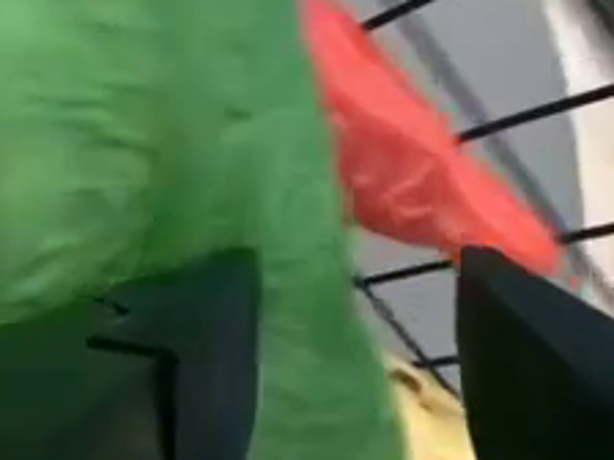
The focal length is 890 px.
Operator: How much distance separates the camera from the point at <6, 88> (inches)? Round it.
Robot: 4 inches
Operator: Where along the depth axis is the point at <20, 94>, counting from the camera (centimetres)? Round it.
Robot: 10 centimetres
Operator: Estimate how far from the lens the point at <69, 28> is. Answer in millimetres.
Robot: 97 millimetres
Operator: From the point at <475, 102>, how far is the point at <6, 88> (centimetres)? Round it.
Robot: 23 centimetres
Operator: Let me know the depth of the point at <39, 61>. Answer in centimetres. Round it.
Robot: 10 centimetres
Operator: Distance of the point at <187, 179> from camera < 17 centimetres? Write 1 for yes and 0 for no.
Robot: 1
